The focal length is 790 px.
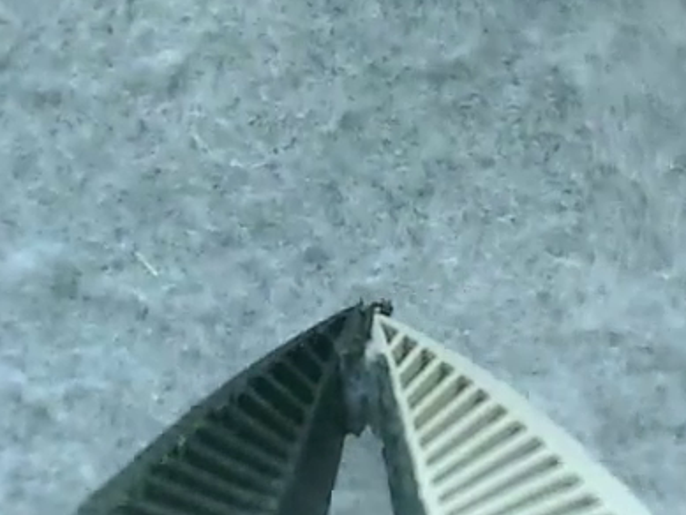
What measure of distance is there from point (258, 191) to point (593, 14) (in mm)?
67

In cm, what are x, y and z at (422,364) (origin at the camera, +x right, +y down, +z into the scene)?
(1.2, 1.6, 11.9)

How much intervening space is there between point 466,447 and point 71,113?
98mm

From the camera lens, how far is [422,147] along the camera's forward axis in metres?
0.140

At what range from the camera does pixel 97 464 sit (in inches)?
5.76

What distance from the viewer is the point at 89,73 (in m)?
0.151

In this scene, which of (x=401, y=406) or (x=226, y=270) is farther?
(x=226, y=270)

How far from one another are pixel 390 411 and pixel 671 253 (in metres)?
0.056

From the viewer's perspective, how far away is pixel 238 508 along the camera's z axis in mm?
92

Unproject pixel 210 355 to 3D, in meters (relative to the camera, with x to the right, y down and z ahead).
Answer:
(-0.023, 0.017, 0.144)

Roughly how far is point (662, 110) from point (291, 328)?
0.075 metres

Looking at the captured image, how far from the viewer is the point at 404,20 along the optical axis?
0.465 feet

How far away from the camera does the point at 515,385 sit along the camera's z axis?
0.443ft

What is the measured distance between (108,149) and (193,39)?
2.6 centimetres

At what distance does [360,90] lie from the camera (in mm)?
142

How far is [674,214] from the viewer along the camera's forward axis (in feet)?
0.432

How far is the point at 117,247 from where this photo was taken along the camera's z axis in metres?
0.148

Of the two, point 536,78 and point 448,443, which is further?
point 536,78

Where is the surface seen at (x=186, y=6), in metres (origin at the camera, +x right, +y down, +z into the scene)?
(-0.029, -0.047, 0.149)

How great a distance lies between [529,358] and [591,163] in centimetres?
3.5

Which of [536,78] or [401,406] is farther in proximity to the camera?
[536,78]
